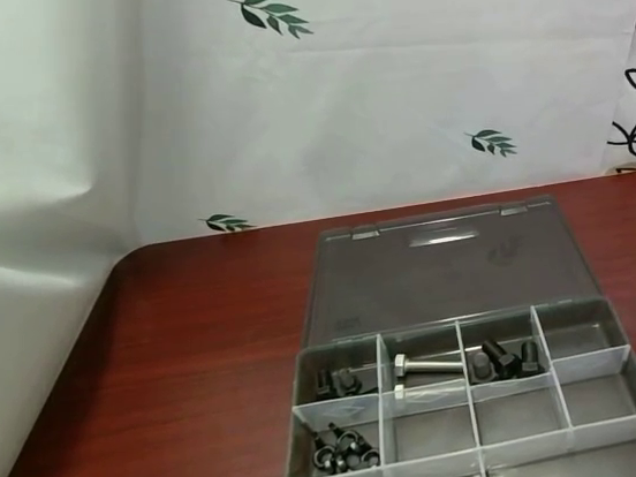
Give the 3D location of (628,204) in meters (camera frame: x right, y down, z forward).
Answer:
(0.394, -0.044, 0.613)

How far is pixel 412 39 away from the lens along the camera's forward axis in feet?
1.659

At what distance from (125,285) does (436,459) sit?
0.458m

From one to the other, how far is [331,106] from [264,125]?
0.254 feet

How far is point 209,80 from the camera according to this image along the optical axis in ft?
1.878

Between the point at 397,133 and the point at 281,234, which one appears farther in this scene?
the point at 281,234

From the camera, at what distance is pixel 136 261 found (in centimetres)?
77.4

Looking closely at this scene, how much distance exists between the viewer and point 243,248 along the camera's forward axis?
2.415ft

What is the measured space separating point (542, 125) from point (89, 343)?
0.562 metres

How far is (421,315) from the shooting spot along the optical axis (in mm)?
760

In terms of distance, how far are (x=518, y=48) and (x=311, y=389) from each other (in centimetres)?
42.5

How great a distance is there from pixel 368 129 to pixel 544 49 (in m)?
0.217

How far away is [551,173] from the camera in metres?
0.641

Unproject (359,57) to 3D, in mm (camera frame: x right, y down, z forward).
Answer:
(38, -200, 530)

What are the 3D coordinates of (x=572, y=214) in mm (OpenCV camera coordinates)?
(320, -31, 632)

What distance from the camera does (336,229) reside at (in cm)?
68.3

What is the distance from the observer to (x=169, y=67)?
1.845 feet

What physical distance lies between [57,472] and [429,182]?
463 mm

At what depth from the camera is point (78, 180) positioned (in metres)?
0.564
